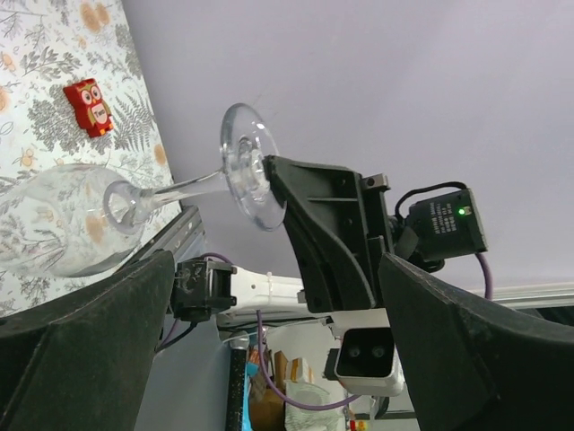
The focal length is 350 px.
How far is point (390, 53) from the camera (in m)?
0.602
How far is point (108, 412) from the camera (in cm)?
9.4
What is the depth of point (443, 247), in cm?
29.7
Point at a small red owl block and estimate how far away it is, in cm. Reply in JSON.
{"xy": [84, 94], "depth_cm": 45.1}
